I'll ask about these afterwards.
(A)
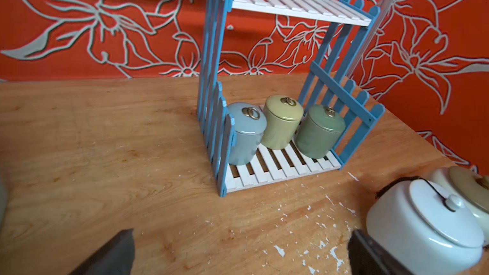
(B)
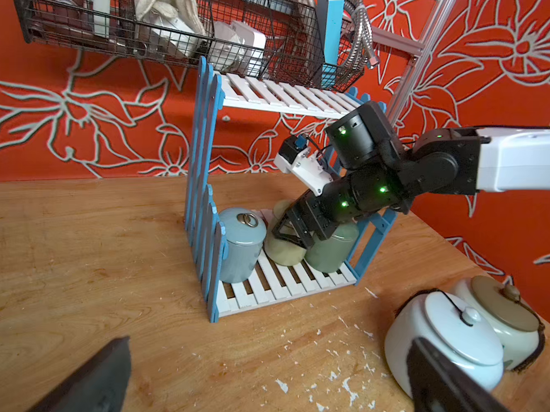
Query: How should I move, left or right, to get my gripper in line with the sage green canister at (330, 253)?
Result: right
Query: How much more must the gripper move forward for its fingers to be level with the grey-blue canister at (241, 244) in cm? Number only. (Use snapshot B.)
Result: 26.4
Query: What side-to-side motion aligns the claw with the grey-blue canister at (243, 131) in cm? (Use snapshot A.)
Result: right: 0.8
